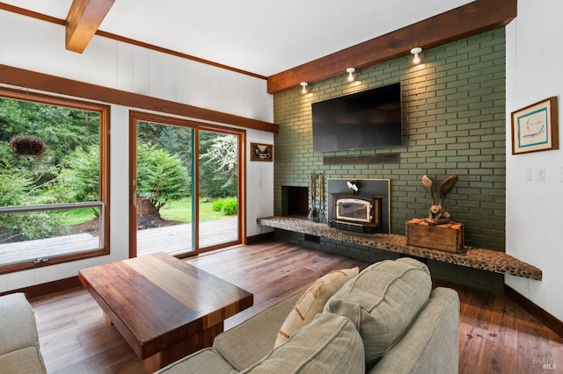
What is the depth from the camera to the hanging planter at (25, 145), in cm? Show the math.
Edges: (9, 144), (46, 146)
True size parallel to the image plane: about 37.2 cm
Size in pixels = sqrt((46 - 9)^2 + (146 - 144)^2) = 37 px
Focal length: about 280 px
Distance from the camera = focal length * true size / size in pixels = 280 * 37.2 / 37 = 281.5 cm
